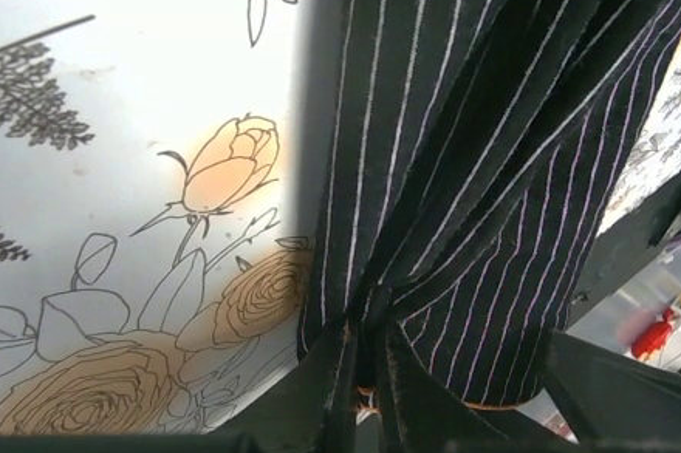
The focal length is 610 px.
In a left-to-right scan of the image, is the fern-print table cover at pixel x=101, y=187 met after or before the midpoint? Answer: Before
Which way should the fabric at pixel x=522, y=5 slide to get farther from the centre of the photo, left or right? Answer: Right
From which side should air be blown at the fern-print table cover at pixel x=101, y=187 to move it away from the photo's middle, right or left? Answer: Right
